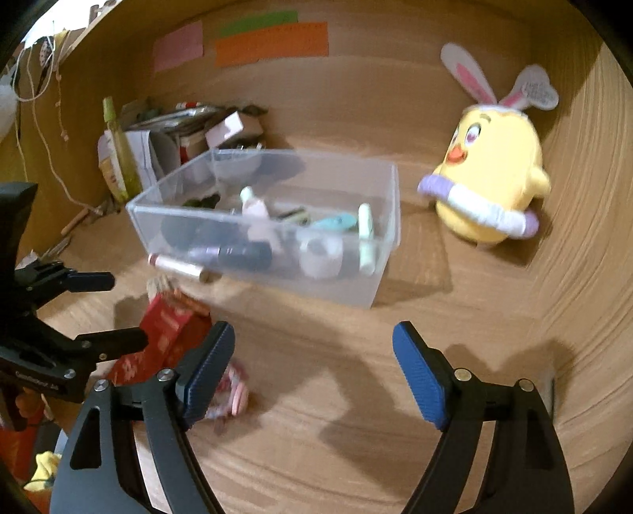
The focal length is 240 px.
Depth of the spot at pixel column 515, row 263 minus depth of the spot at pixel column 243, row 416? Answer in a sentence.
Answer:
From the camera, the spot at pixel column 515, row 263 is more distant than the spot at pixel column 243, row 416 by 10.4cm.
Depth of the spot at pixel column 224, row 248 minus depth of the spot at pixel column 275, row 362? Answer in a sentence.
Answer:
From the camera, the spot at pixel column 224, row 248 is more distant than the spot at pixel column 275, row 362 by 3.4cm.
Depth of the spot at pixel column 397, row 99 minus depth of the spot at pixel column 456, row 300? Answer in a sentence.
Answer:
From the camera, the spot at pixel column 397, row 99 is more distant than the spot at pixel column 456, row 300 by 8.7cm.
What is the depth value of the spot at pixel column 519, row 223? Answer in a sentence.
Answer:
The z-distance from the camera to the spot at pixel column 519, row 223 is 17.3cm.
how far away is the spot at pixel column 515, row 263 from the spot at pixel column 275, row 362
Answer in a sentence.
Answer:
Measured point to point, the spot at pixel column 275, row 362 and the spot at pixel column 515, row 263 are 30.8cm apart.
